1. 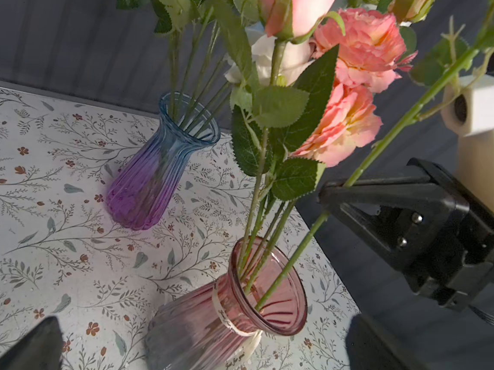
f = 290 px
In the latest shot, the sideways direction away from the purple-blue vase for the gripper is right.
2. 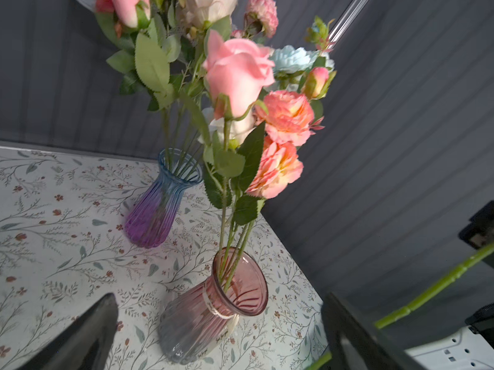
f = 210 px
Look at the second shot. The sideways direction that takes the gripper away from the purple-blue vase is right.
